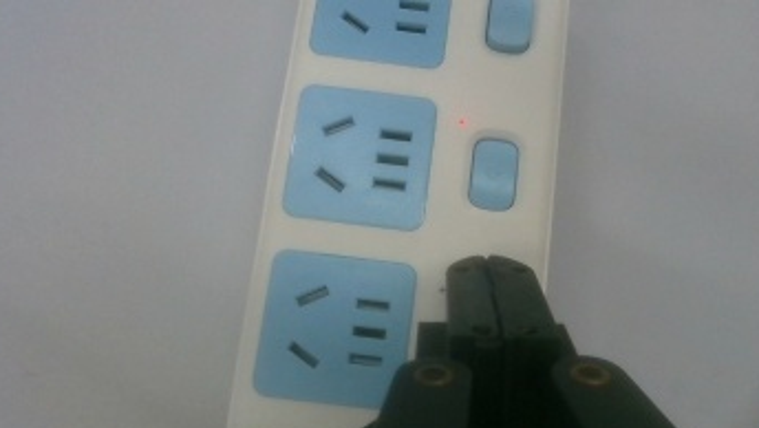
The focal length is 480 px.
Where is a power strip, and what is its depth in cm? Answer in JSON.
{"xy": [413, 170], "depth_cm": 11.8}
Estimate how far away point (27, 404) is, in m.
0.134
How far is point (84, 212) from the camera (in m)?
0.142
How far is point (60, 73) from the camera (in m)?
0.148
